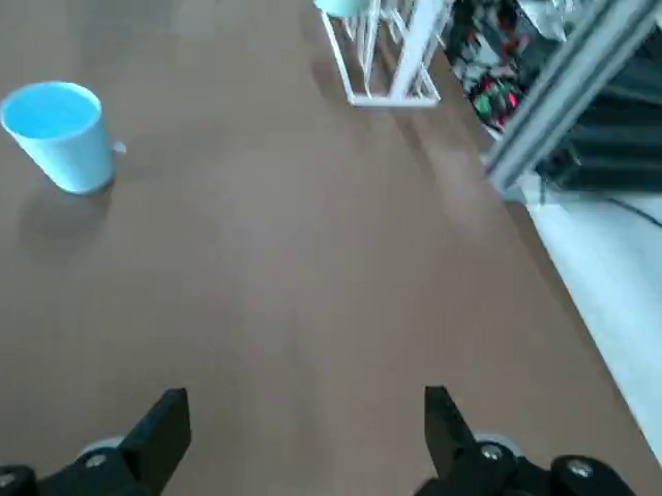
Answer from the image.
How far away from the viewer does the surface at column 199, row 335 sit?
A: 16.5 cm B: 24.2 cm C: 51.5 cm D: 35.3 cm
Answer: D
Would you say the surface at column 58, row 345 is behind the surface at column 539, row 289, depth-wise, from the camera's view?
A: No B: Yes
Answer: A
Which lies at a shorter distance from the camera: the surface at column 271, row 464 or the surface at column 215, row 28?
A: the surface at column 215, row 28 B: the surface at column 271, row 464
Answer: B
i need the depth for the surface at column 644, row 37
A: 33.3 cm B: 62.7 cm
Answer: A
